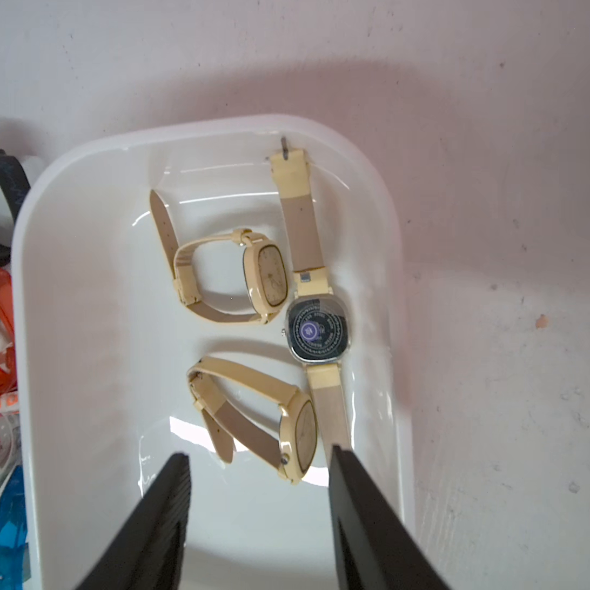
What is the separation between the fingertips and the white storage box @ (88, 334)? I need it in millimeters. 145 millimeters
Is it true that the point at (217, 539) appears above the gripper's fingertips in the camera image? no
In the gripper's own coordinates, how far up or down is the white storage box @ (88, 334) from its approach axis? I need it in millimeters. down: 34 millimeters
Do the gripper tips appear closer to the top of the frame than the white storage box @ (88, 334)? no
